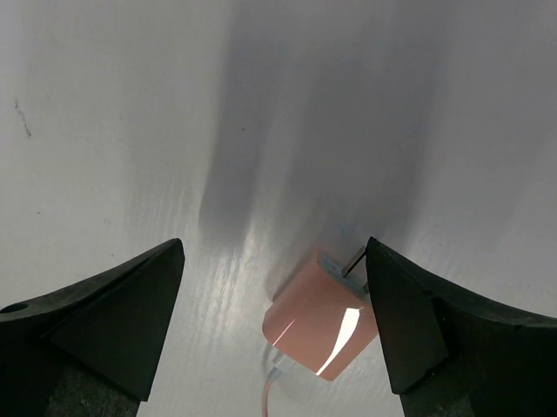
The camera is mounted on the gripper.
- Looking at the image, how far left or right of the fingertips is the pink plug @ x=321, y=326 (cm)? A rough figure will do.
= right by 2
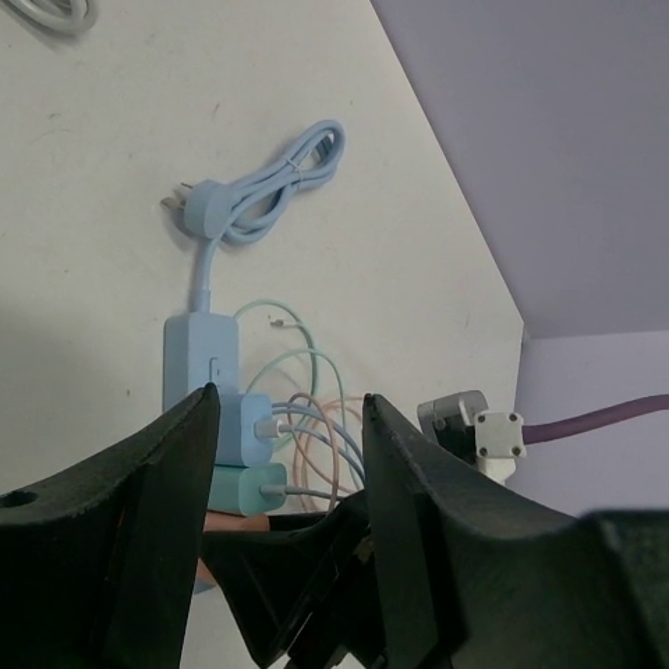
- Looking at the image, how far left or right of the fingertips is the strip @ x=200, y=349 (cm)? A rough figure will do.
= left by 7
